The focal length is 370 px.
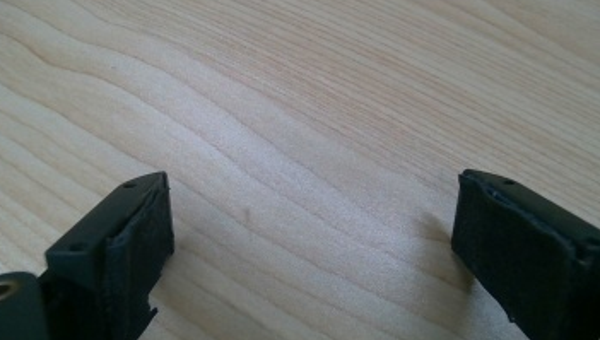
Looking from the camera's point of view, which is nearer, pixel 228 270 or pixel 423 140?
pixel 228 270

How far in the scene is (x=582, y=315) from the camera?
6.2cm

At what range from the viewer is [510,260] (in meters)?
0.073

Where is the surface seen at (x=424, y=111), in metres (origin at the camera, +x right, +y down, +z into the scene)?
(0.043, -0.020, 0.129)

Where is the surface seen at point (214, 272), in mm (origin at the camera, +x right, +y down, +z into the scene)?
(-23, 28, 99)

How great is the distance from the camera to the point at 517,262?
0.071 m

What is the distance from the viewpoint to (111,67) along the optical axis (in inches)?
5.12

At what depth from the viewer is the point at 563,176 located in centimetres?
12.0

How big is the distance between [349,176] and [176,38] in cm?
8.4

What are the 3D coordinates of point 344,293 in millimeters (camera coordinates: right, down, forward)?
(12, 32, 99)

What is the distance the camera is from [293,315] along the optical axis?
96 millimetres

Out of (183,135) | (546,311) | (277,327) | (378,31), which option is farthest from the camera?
(378,31)

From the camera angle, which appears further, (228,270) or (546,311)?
(228,270)

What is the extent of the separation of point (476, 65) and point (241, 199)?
0.100 metres

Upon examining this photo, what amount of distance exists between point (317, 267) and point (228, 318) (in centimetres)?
2.7

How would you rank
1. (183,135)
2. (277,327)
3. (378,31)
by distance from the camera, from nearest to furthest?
(277,327) → (183,135) → (378,31)

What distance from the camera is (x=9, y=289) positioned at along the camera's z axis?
0.054 metres

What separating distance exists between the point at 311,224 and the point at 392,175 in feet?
0.099

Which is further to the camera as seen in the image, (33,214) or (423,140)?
(423,140)

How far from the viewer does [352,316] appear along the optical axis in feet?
0.316

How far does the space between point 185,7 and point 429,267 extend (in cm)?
13.1

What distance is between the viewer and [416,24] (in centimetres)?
14.9

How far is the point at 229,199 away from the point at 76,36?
0.092 metres
